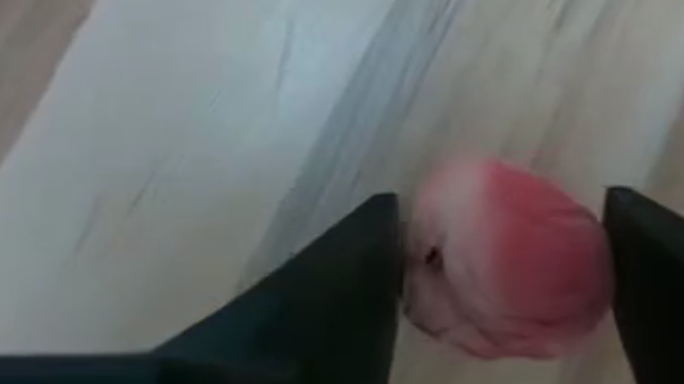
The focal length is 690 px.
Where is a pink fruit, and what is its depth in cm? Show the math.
Pixel: (507, 256)
Edges: (507, 163), (507, 357)
Size in pixels = 357 - 163 = 194 px
Real size ≈ 2.9 cm
Depth = focal length * real size / size in pixels = 690 * 2.9 / 194 = 10.3 cm
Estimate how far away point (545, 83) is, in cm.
11.8
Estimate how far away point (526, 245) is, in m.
0.098
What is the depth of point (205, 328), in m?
0.064
